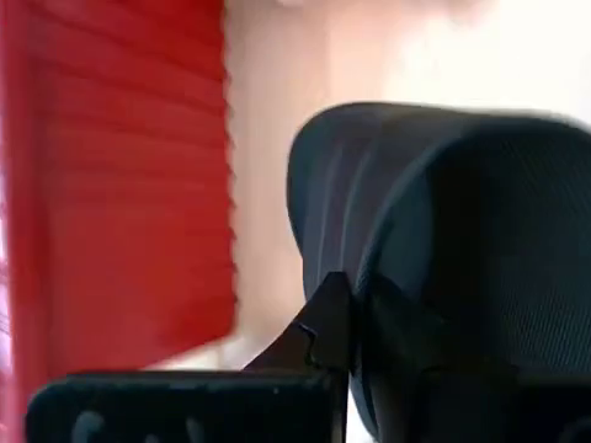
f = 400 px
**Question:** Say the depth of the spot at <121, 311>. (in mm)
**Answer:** 292mm

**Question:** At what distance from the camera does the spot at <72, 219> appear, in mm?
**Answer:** 261mm

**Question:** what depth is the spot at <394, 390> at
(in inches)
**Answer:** 2.4in

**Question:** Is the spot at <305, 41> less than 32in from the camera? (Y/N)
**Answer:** Y

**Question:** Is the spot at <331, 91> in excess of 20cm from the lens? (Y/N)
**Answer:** Y

